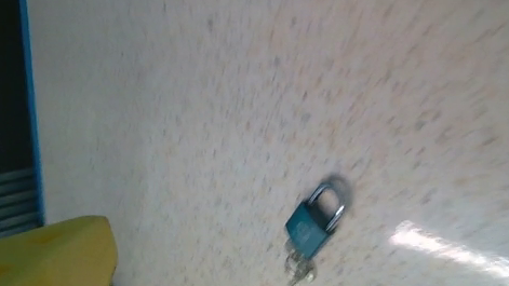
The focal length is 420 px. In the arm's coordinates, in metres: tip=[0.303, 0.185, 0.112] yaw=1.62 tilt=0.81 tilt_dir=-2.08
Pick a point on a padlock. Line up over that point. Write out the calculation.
Padlock: at (317, 216)
Where the gripper would land: (494, 153)
Error right in the picture ~ -0.095 m
Error up in the picture ~ -0.049 m
Picture right, in the arm's axes = (cos(yaw), sin(yaw)) = (cos(1.62), sin(1.62)) = (-0.049, 0.999)
Picture up, in the arm's axes = (-sin(yaw), cos(yaw)) = (-0.999, -0.049)
Move = error right * picture right + error up * picture up = -0.095 * (-0.049, 0.999) + (-0.049) * (-0.999, -0.049) = (0.054, -0.093) m
New position = tip + move = (0.303, 0.185) + (0.054, -0.093) = (0.357, 0.092) m
Length of the move = sqrt(0.054**2 + (-0.093)**2) = 0.108 m
Lined up before the move (within 0.02 m)? 0.108 >= 0.02, so no
